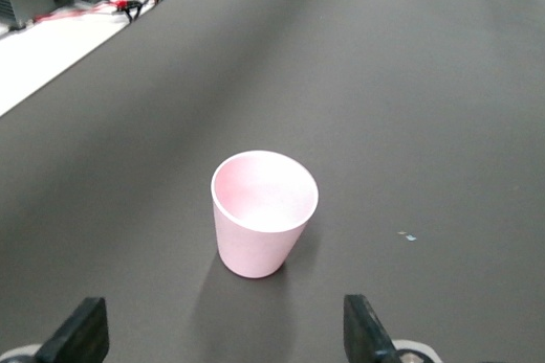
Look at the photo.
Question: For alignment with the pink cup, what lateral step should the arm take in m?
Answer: 0.020 metres right

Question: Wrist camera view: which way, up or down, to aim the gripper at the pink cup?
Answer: up

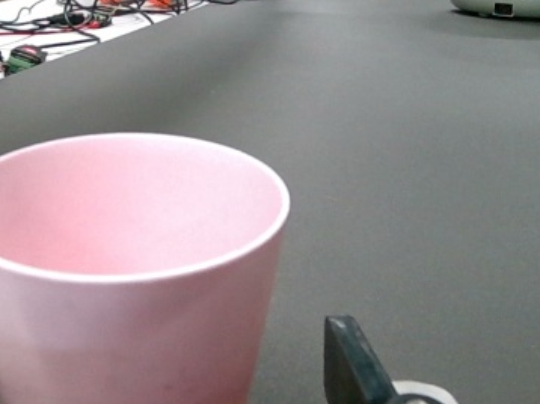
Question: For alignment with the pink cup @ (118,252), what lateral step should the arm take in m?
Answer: 0.013 metres left

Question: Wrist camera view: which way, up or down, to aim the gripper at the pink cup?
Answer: up

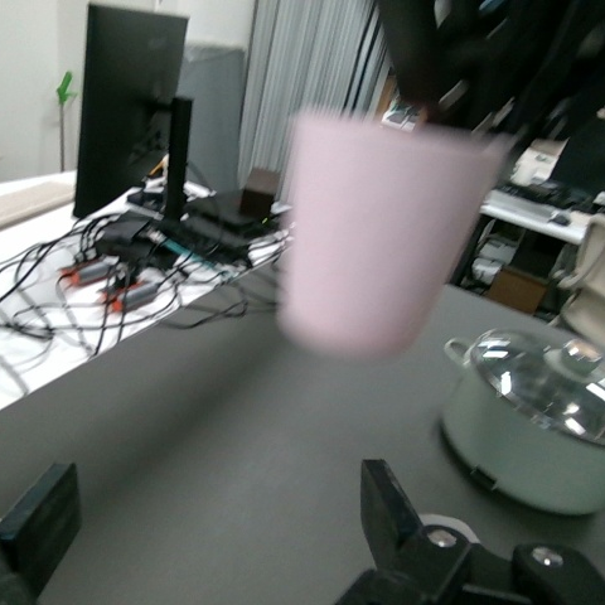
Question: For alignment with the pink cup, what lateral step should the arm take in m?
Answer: 0.074 metres right

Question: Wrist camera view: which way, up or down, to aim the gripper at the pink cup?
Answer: up

